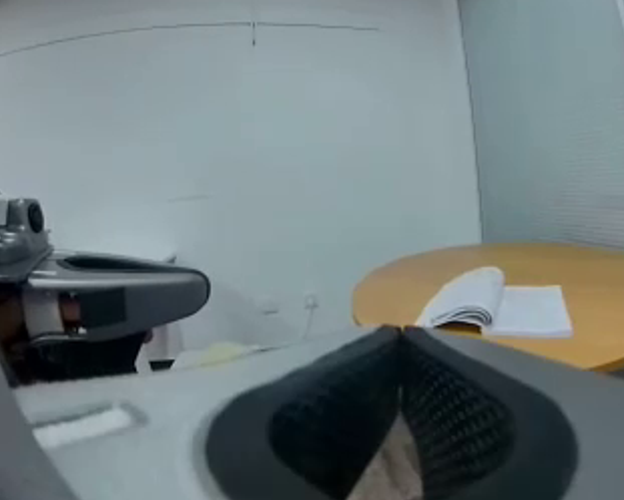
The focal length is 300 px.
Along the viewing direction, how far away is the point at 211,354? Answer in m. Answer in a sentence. Seen from the camera, the point at 211,354 lies at a depth of 1.635 m.
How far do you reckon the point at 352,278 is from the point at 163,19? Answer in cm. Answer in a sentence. Measured in 3D, the distance from the point at 352,278 to the point at 163,19 is 215.1 cm.
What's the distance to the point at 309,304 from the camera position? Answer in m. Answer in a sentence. Measured from the camera, the point at 309,304 is 2.041 m away.
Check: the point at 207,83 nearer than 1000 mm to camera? no
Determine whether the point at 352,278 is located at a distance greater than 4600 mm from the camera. no
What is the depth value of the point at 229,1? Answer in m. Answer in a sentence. From the viewpoint of this photo, the point at 229,1 is 1.685 m away.
